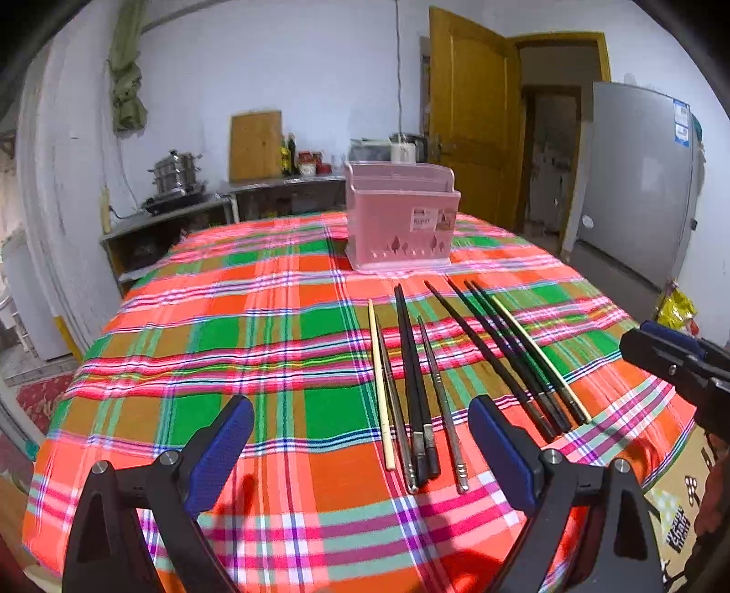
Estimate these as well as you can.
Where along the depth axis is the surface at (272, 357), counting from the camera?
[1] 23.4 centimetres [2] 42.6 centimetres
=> 1
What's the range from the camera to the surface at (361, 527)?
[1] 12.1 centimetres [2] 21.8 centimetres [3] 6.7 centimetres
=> 1
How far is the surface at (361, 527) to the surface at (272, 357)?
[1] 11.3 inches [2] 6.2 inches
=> 2
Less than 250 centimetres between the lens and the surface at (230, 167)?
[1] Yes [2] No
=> 1
